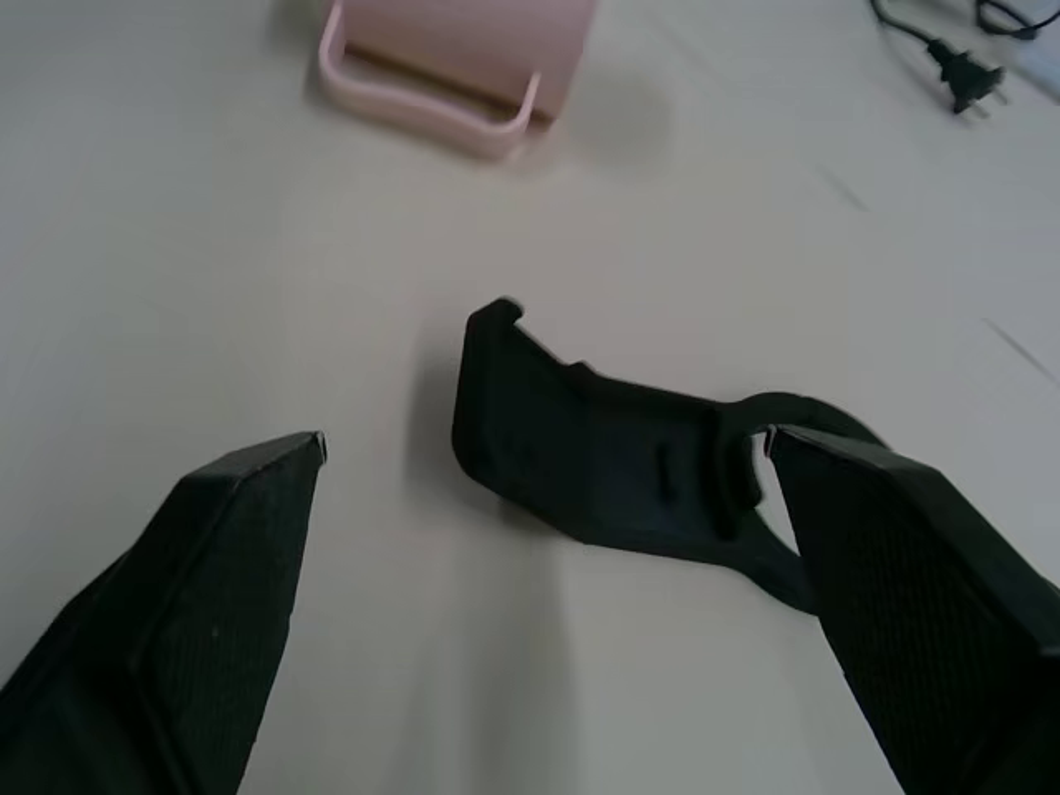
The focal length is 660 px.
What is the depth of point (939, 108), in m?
0.388
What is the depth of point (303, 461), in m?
0.093
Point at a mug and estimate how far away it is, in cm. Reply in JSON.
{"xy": [505, 50], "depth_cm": 23.2}
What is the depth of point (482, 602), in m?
0.155
